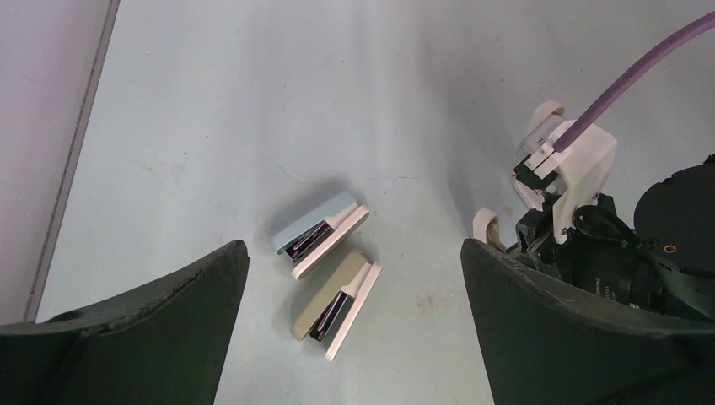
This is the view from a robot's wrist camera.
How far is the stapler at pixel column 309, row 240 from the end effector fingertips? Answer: 9.0 inches
